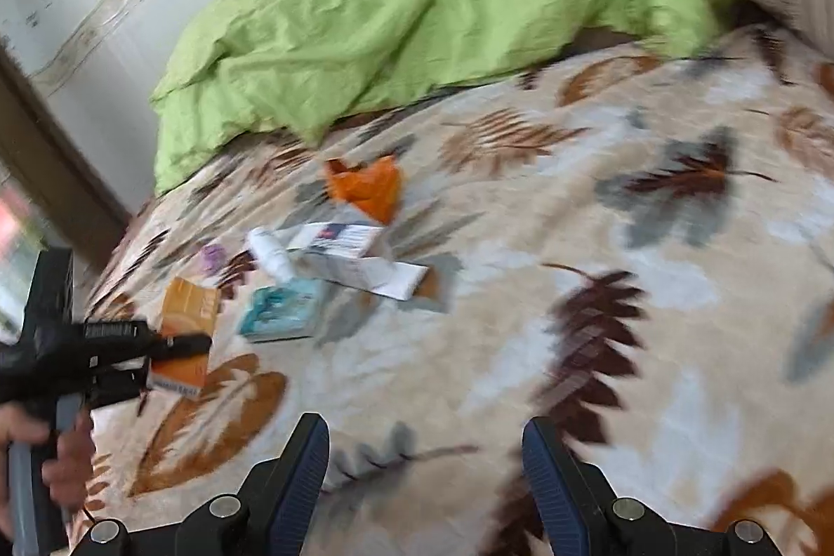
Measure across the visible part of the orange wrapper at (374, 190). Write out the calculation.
Physical size ≈ 6.5 cm
Edge pixels: (328, 193), (401, 189)
Size in pixels = √((401 − 328)² + (193 − 189)²) = 73 px
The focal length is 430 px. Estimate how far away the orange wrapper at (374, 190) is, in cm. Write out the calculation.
Distance = focal length × physical size ÷ size in pixels = 430 × 6.5 ÷ 73 = 38.3 cm
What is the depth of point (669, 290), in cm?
23.2
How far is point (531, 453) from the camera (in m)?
0.11
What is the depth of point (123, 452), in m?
0.32
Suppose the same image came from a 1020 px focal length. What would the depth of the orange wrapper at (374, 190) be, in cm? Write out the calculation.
Distance = focal length × physical size ÷ size in pixels = 1020 × 6.5 ÷ 73 = 90.8 cm
